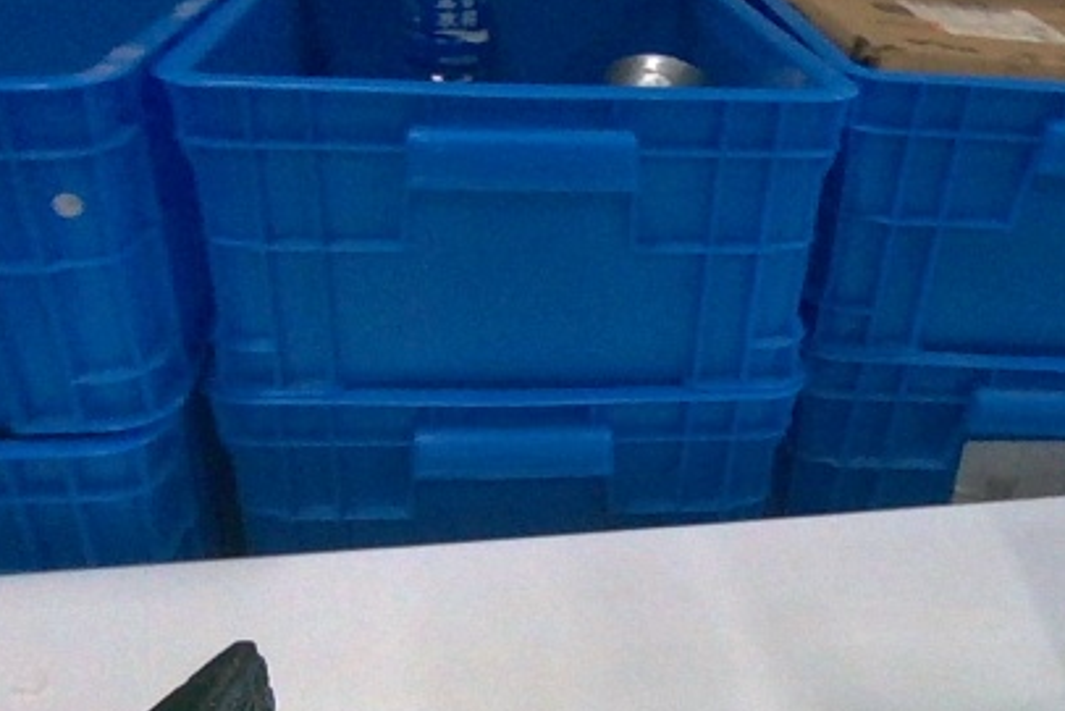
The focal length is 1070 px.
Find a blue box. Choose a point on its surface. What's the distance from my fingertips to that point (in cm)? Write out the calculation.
Where the fingertips would meet: pixel (708, 658), depth ≈ 10.0 cm
Blue box: pixel (536, 226), depth ≈ 50.4 cm
Forward = object depth - fingertip depth = 50.4 - 10.0 = 40.4 cm
Right of the fingertips ≈ -4.6 cm
Down from the fingertips ≈ -11.4 cm
Straight-line distance = √(forward² + right² + down²) = √(40.4² + (-4.6)² + (-11.4)²) = 42.2 cm
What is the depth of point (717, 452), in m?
0.585
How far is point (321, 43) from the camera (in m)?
0.818
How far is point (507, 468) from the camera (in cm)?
55.4
